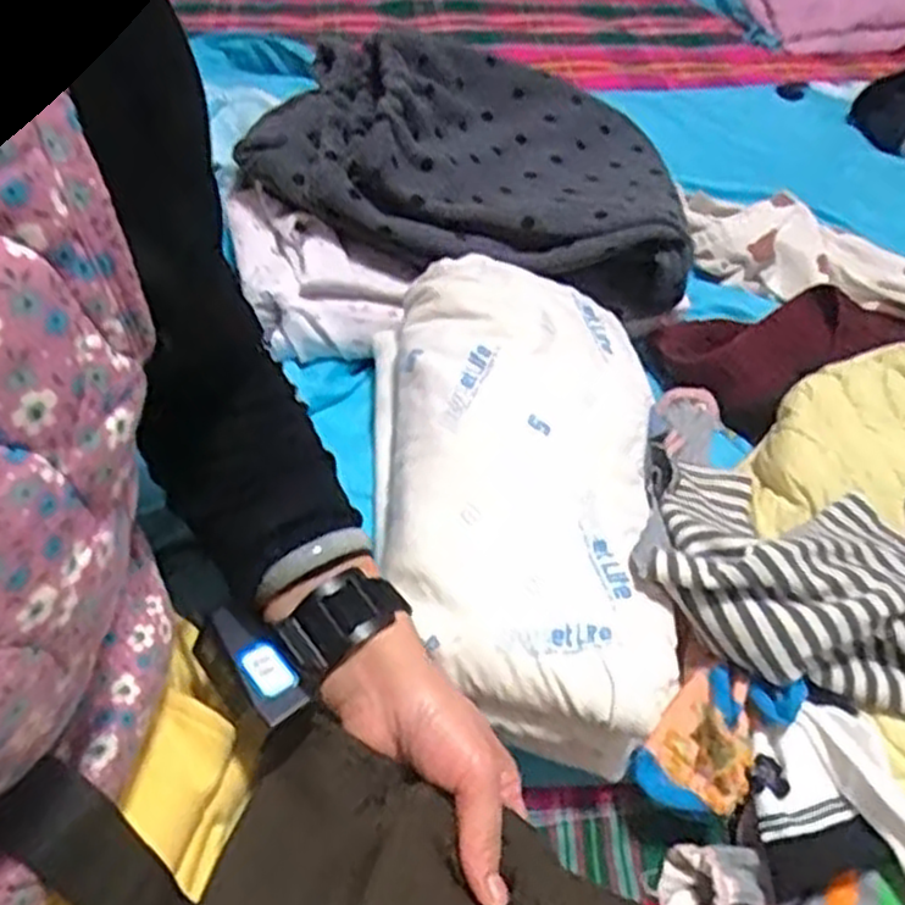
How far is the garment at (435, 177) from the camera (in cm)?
71.6
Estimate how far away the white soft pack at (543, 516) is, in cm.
55.8
